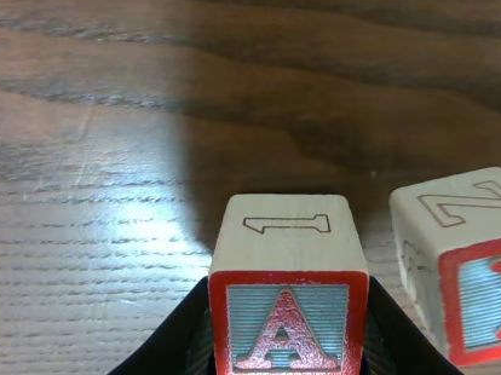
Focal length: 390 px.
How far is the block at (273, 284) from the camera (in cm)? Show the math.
Actual span ≈ 2.9 cm
Opposite edges: (209, 284), (367, 284)
Apparent span = 367 - 209 = 158 px
Depth = focal length × actual span / apparent span = 390 × 2.9 / 158 = 7.2 cm
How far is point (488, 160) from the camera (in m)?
0.101
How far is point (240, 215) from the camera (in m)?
0.088
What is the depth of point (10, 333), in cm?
11.1
